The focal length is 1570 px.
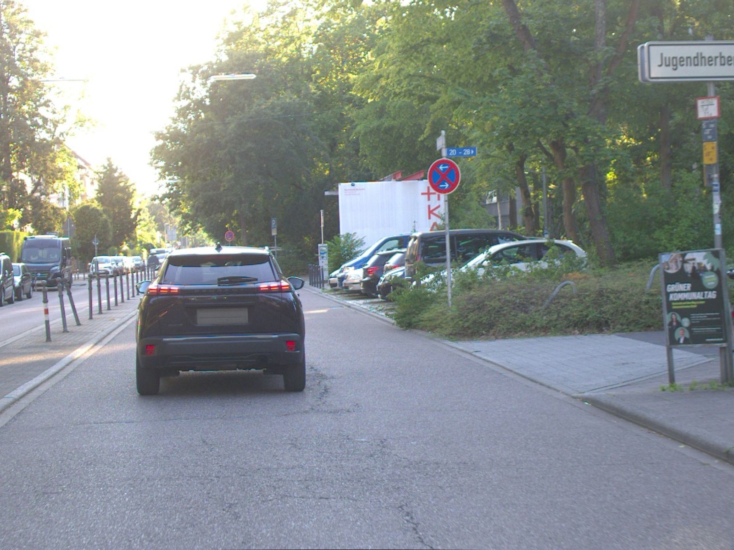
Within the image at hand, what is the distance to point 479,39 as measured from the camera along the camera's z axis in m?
36.5

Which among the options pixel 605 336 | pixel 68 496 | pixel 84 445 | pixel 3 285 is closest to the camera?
pixel 68 496

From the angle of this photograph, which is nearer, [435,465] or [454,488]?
[454,488]

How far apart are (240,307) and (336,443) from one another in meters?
3.53

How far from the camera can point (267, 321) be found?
15.5 meters

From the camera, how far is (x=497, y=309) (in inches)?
977

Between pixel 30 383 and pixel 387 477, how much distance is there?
8529mm

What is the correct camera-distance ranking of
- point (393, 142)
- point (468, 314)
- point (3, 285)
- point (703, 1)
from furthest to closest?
point (393, 142), point (3, 285), point (703, 1), point (468, 314)

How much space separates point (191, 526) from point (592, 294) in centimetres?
1559

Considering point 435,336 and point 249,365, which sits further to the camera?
point 435,336

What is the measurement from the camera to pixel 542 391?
1617 cm

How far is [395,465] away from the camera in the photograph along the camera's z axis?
11.0m

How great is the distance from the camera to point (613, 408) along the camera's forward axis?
14.1 m

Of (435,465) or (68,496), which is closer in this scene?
(68,496)

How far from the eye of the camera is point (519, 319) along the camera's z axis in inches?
956

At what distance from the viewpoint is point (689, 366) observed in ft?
57.0

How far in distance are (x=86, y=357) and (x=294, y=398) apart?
7202 millimetres

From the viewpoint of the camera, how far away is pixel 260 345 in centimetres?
1543

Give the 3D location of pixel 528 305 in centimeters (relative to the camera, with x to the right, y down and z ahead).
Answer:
(252, 48, 2448)

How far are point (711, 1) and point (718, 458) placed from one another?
20644mm

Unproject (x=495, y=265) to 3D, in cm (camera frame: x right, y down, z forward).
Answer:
(224, -17, 2745)

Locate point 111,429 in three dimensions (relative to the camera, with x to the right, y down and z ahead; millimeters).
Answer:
(-2198, 1317, 13472)

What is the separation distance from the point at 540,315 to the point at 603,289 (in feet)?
3.34
